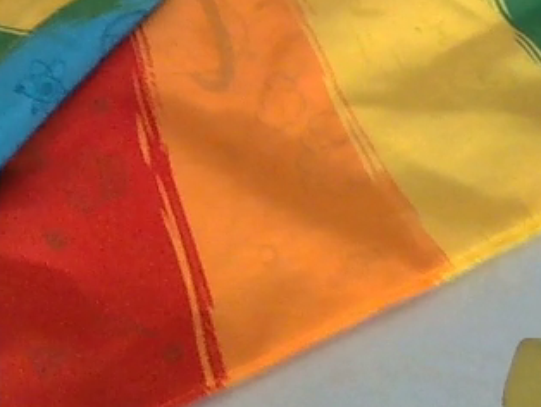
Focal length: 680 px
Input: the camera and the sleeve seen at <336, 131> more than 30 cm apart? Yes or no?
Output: No
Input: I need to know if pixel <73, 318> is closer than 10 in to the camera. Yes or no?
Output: Yes
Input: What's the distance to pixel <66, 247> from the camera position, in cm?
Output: 17.8
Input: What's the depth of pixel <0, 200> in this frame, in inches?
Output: 7.3
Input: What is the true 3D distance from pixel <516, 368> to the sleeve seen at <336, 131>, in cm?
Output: 10.4
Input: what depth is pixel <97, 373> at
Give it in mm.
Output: 159
